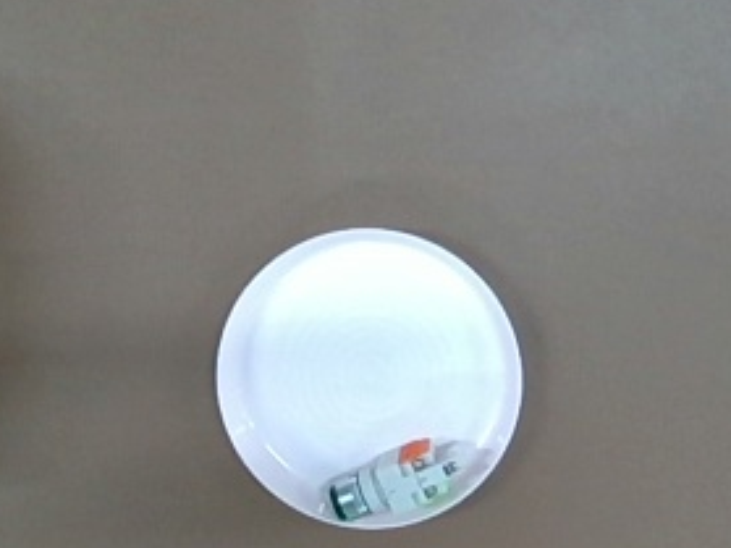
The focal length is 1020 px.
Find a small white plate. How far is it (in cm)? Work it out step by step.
Pixel: (370, 344)
Edges: (218, 378), (520, 378)
Span in pixels = 520 - 218 = 302 px
Actual span ~ 18.2 cm
Depth = focal length * actual span / span in pixels = 1020 * 18.2 / 302 = 61.5 cm
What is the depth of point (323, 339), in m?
0.619
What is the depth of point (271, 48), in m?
0.599
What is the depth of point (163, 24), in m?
0.599
